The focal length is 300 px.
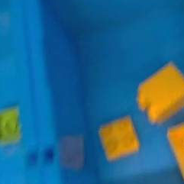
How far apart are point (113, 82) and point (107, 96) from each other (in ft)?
0.056

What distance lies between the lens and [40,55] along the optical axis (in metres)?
0.217

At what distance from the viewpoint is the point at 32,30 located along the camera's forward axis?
22.7 centimetres

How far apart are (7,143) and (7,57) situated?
4.02 inches

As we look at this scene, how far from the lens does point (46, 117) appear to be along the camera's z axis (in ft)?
0.647

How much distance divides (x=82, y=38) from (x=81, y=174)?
0.560 feet

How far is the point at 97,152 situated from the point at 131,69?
93 mm

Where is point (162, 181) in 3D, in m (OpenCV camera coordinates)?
(0.065, 0.082, 0.264)

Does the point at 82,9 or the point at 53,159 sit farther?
the point at 82,9

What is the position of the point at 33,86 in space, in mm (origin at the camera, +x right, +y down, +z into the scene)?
(-39, -3, 209)

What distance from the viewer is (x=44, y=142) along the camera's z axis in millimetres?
191

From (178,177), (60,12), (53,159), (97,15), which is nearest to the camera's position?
(53,159)

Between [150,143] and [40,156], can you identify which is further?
[150,143]

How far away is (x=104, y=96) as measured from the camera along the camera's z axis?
31.3 cm

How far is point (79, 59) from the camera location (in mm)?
336

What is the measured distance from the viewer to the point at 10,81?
0.347 metres

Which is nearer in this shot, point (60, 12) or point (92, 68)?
point (60, 12)

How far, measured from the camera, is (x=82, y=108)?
0.962ft

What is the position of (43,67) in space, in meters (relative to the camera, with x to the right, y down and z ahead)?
(-0.032, -0.016, 0.212)

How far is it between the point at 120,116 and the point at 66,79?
0.074m

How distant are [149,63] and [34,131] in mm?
164

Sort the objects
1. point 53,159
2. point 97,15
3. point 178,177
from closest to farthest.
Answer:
point 53,159
point 178,177
point 97,15

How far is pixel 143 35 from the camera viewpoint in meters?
0.328
